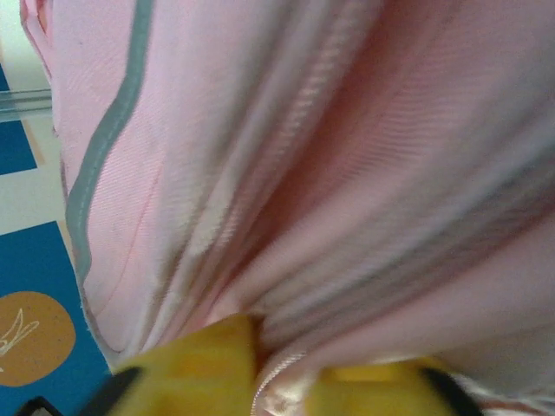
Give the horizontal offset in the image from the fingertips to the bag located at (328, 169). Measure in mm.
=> 10 to the right
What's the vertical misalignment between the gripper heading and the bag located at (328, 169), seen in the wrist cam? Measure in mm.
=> 47 up
